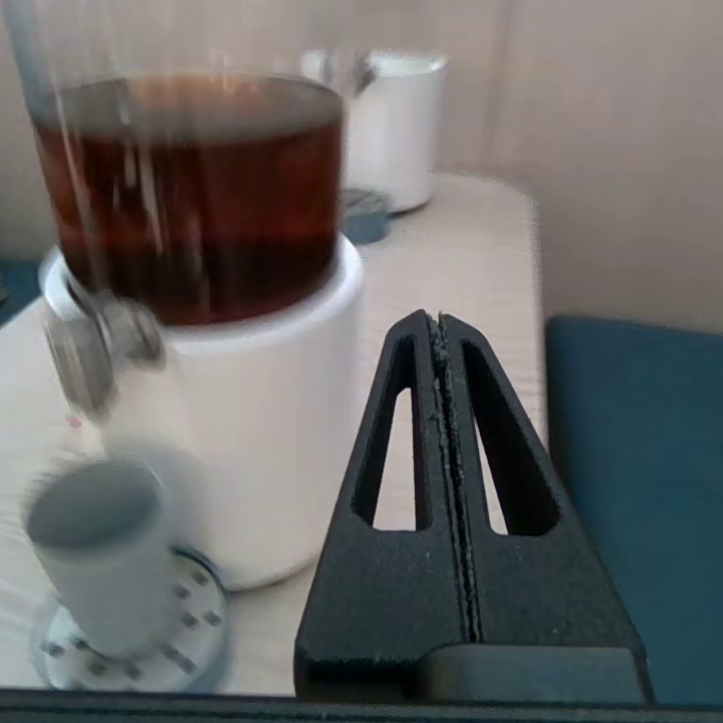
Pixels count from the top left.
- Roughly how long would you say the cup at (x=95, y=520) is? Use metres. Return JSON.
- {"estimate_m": 0.121}
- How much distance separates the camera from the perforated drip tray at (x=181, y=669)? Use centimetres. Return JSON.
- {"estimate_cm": 39.6}
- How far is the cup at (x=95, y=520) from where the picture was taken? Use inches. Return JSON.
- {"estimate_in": 15.6}
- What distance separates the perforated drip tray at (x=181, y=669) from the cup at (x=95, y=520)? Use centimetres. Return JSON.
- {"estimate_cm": 10.6}
